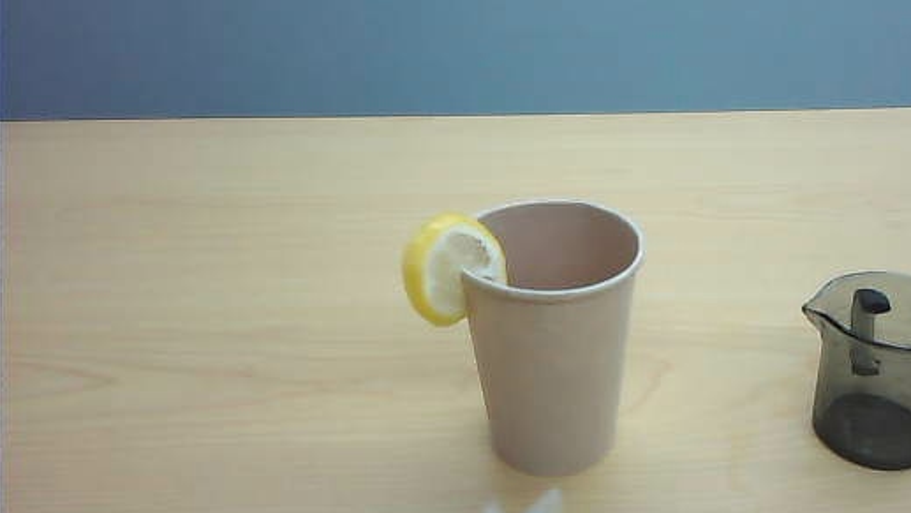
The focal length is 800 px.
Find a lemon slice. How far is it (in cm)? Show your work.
Position in the image: (450, 245)
Edge pixels: (411, 298), (488, 231)
Apparent span = sqrt((488 - 411)**2 + (298 - 231)**2) = 102 px
Physical span ~ 3.9 cm
Depth = focal length * physical span / apparent span = 800 * 3.9 / 102 = 30.6 cm
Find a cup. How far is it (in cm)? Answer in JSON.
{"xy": [552, 325], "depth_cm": 27.8}
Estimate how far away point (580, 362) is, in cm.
29.1
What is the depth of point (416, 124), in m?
0.698
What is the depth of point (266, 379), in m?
0.381
